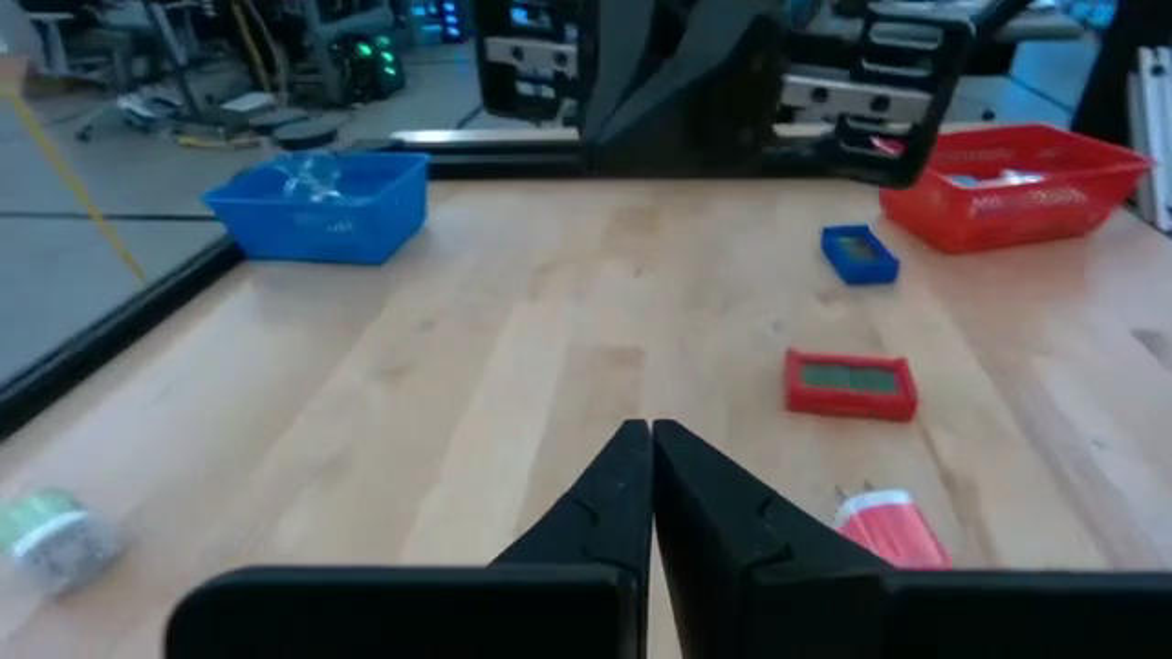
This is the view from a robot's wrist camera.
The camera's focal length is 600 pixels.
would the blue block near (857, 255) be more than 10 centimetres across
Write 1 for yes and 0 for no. 0
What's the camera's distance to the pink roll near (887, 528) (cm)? 21.4 centimetres, roughly.
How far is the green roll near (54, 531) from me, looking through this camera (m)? Depth: 0.235 metres.
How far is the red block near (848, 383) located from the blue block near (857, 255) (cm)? Around 14.6 centimetres.
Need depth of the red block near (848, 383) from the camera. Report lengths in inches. Close to 12.0 inches.
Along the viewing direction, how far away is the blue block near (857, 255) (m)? The depth is 0.413 metres.
